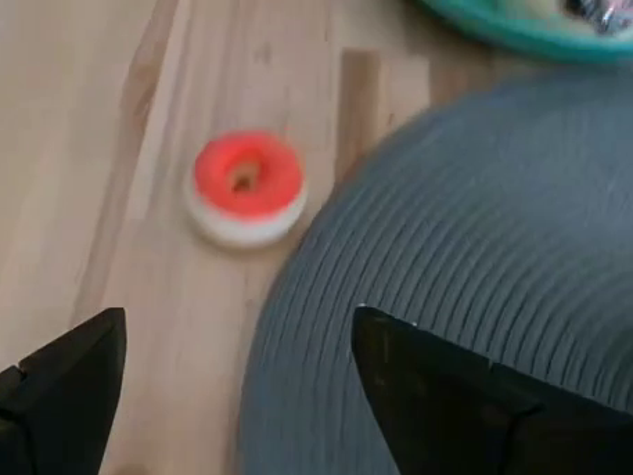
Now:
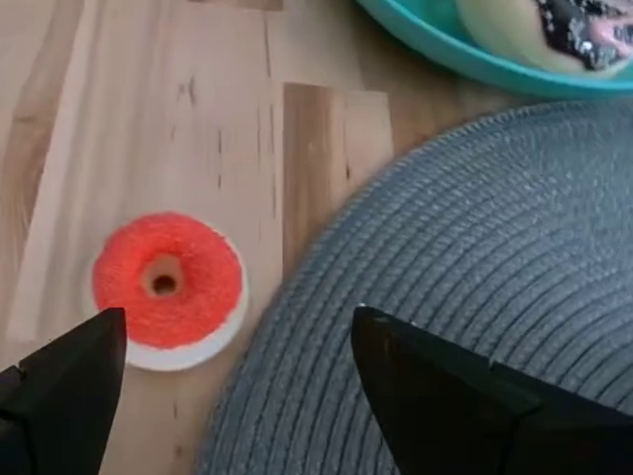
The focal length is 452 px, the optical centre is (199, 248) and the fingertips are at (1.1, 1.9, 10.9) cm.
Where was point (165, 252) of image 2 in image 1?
[246, 158]
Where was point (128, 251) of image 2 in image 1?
[219, 154]
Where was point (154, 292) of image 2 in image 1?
[236, 186]
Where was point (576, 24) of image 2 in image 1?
out of view
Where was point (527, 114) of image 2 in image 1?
[548, 80]
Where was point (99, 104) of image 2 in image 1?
[193, 61]
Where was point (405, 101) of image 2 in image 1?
[443, 65]
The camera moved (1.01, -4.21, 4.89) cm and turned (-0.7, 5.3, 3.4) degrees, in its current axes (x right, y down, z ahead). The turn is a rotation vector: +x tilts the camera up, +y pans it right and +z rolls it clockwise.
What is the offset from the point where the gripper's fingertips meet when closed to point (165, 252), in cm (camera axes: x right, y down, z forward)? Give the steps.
In image 1: (246, 158)
Lens distortion: small
Corrected for the turn = (246, 158) rotated by (0.7, -5.3, -3.4) degrees = (199, 151)
Parallax in y = 151 - 252 = -101 px
Pixels from centre = 151 - 248 = -97 px
Depth = (focal length × move down - pixels from centre × move ahead) / parallax = (452 × (-4.21) - (-97) × 4.89) / (-101) = (-1902.92 - (-474.33)) / (-101) = -1428.59 / (-101) = 14.1 cm
Right of the camera = (x - centre x) × depth / focal length = (165 - 199) × 14.1 / 452 = -1.1 cm
Down from the camera = (y - centre y) × depth / focal length = (252 - 248) × 14.1 / 452 = 0.1 cm
Offset = (right, down, depth) - fingertips = (-1.1, 0.1, 14.1) - (1.1, 1.9, 10.9) = (-2.2, -1.8, 3.2) cm
Between the fingers? no
